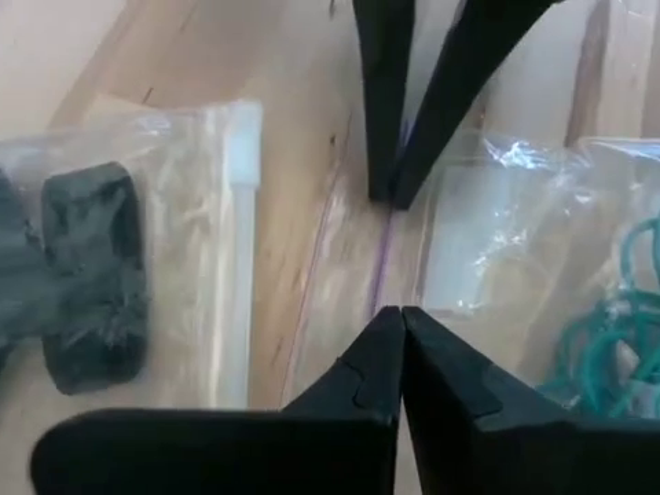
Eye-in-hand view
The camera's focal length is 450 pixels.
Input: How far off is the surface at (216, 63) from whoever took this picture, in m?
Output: 0.147
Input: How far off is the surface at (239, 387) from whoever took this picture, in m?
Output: 0.117
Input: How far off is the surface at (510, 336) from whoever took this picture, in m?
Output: 0.129
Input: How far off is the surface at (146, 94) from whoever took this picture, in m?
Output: 0.144
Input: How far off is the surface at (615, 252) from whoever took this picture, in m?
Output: 0.134
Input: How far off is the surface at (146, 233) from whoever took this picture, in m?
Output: 0.125
